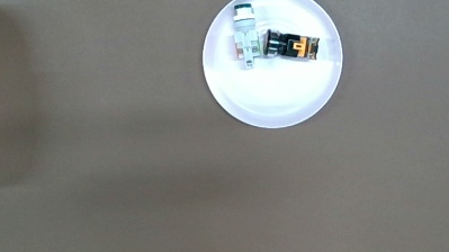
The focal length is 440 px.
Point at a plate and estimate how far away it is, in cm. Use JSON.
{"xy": [283, 91], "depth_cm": 59.6}
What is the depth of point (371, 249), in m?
0.615
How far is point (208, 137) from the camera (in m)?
0.607
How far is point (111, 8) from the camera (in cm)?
59.1
